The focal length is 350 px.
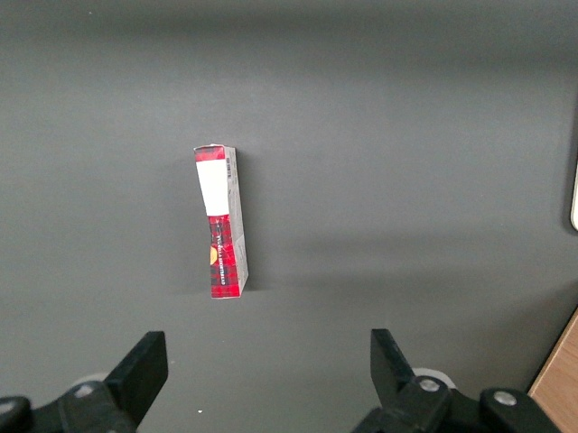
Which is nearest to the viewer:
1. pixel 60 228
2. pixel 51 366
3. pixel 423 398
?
pixel 423 398

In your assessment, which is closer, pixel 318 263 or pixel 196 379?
pixel 318 263

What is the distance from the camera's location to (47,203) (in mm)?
524

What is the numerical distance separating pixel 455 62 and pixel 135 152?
474 millimetres

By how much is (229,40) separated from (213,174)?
0.199 m

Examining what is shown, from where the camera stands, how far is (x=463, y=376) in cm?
60.4

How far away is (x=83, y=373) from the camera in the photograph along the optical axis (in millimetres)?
611

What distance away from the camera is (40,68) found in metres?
0.486

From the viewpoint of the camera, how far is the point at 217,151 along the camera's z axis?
0.447 m

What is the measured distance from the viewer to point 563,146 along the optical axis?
1.690 ft

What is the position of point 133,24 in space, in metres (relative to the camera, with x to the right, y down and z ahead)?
(-0.217, -0.270, 0.477)

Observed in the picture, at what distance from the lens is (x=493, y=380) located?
0.614 meters

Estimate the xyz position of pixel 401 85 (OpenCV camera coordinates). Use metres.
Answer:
(0.155, -0.193, 0.493)

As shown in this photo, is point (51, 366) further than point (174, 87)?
Yes

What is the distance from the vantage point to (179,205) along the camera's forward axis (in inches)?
20.74

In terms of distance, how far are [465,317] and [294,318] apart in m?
0.278

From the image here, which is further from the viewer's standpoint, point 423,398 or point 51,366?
point 51,366

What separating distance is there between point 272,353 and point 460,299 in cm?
31.7

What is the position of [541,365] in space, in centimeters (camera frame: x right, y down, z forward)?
(42.2, 24.4, 58.8)

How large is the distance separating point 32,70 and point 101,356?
0.450 meters

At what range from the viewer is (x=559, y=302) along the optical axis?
1.850ft

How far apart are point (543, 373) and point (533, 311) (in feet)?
0.341

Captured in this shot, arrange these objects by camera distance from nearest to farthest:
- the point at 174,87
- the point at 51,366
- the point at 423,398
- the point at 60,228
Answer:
the point at 423,398 < the point at 174,87 < the point at 60,228 < the point at 51,366
